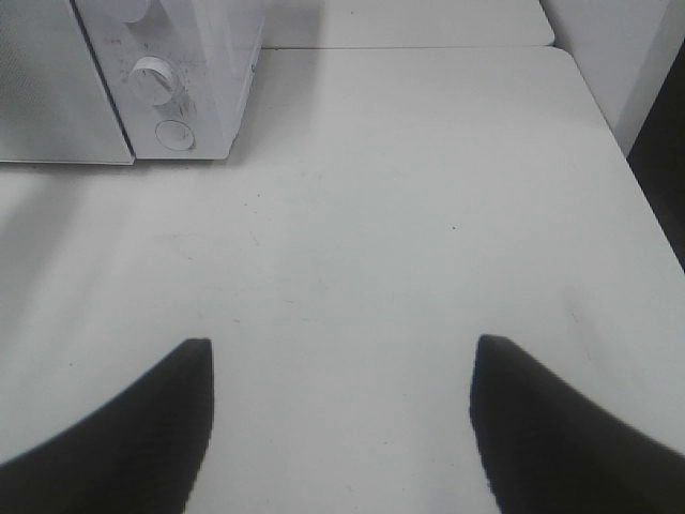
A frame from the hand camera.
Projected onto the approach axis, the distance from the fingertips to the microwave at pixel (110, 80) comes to 39.2 cm.
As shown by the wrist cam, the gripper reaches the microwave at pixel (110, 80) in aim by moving up.
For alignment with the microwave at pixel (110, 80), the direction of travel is left.
